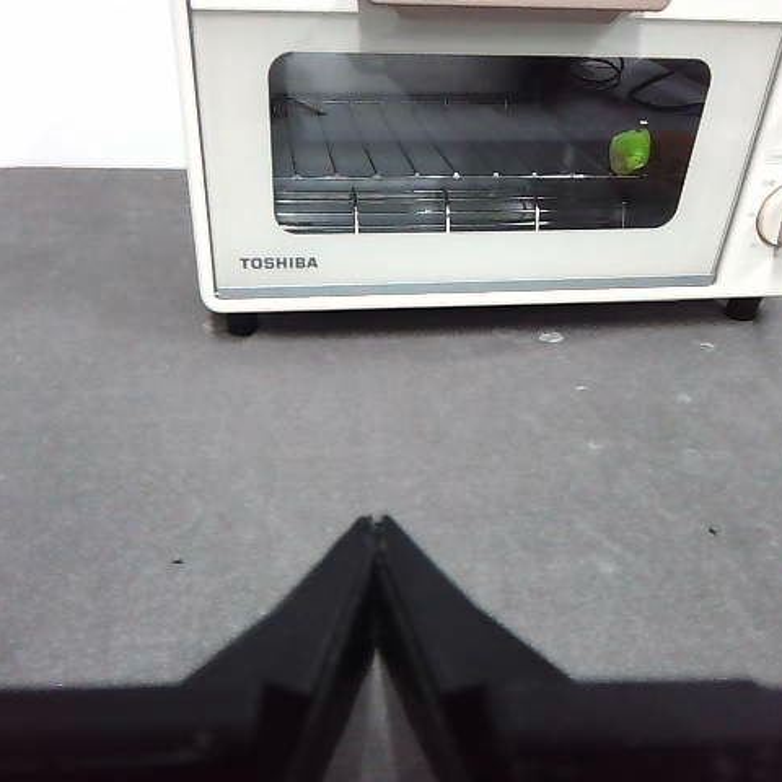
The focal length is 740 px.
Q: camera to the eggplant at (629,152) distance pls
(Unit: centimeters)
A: around 39.7 centimeters
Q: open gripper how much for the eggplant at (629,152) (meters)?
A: around 0.022 meters
